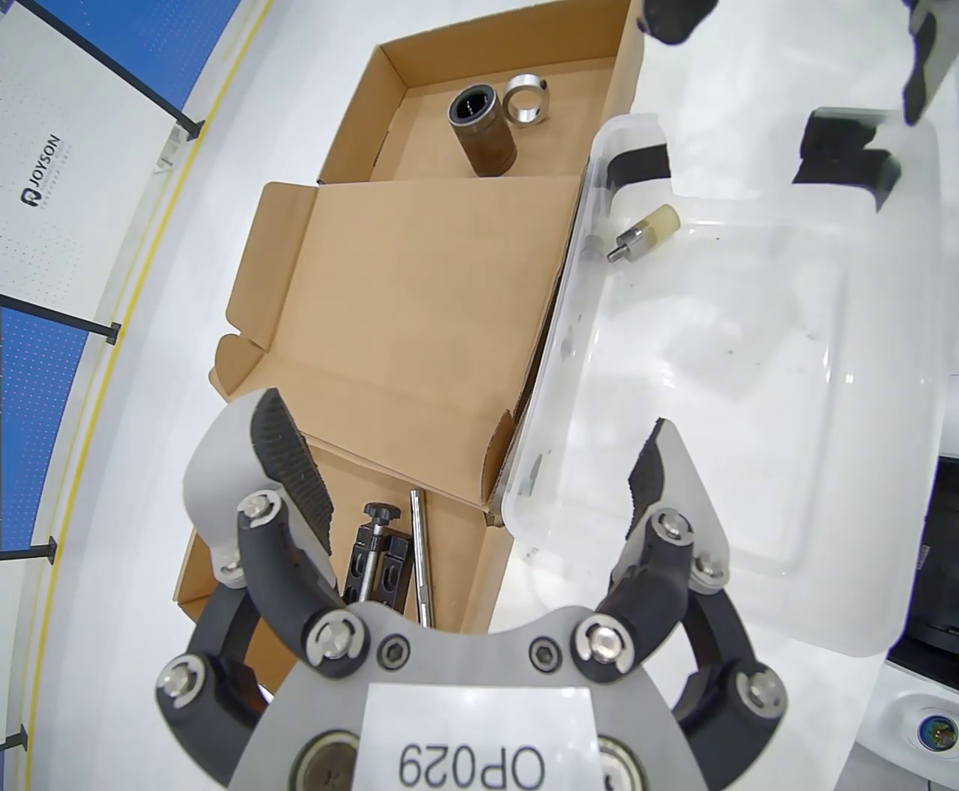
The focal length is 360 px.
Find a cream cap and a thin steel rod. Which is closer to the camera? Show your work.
Cream cap: at (649, 232), depth ≈ 29.2 cm
Thin steel rod: at (420, 554), depth ≈ 32.3 cm
Comparison: 29.2 < 32.3
Closer to the camera: cream cap
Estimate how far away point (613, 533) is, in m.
0.276
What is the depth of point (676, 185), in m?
0.311
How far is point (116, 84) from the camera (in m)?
1.836
